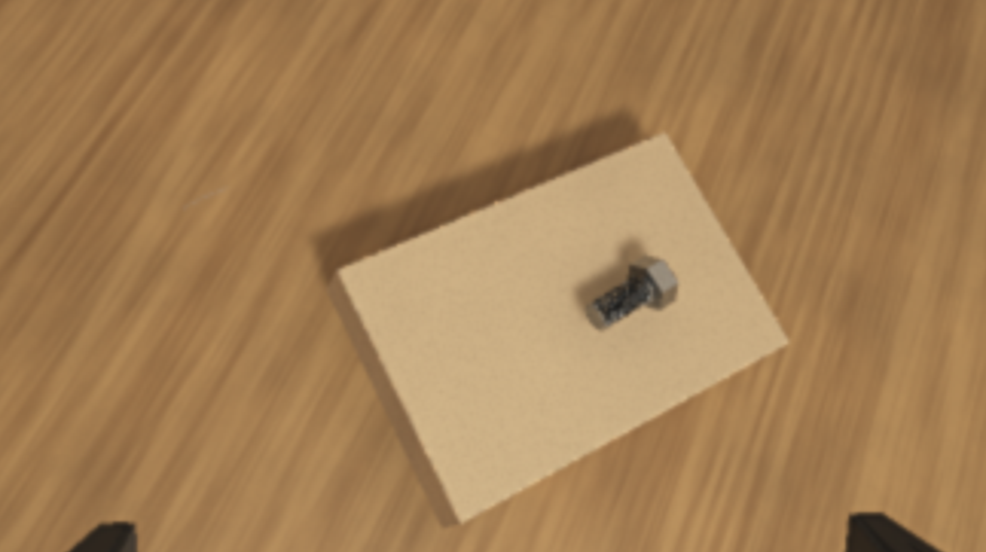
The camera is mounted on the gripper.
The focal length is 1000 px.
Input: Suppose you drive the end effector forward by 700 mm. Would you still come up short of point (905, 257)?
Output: Nope
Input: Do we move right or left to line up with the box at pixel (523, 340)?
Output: Right
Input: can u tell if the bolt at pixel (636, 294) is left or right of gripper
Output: Right
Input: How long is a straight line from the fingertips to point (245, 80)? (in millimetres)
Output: 324 mm
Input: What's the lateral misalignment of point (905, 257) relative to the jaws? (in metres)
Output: 0.223 m right
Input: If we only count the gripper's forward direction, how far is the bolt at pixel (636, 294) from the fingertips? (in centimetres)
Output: 24.9 cm
